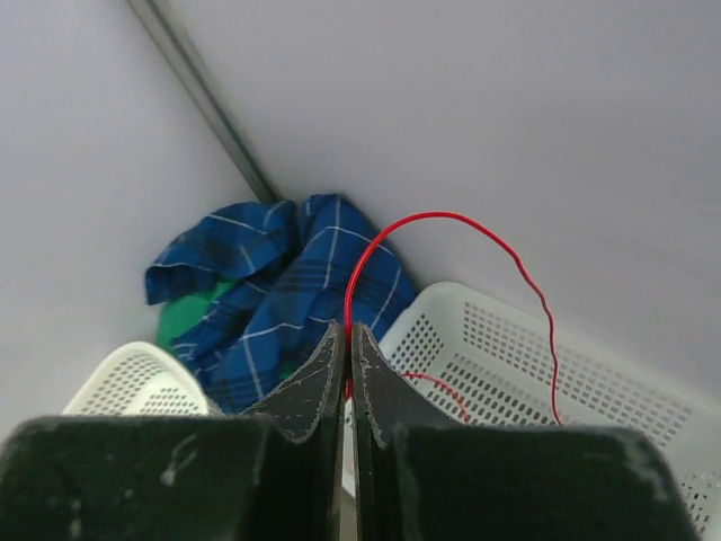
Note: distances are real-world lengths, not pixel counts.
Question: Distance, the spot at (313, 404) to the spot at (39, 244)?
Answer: 57.0 cm.

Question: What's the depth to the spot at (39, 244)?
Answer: 51.3 cm.

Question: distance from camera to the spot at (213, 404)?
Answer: 54.6 cm.

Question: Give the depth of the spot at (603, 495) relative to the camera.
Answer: 3.0 cm.

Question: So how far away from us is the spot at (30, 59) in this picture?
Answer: 44.0 cm.

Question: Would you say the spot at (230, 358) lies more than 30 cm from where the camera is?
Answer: Yes.

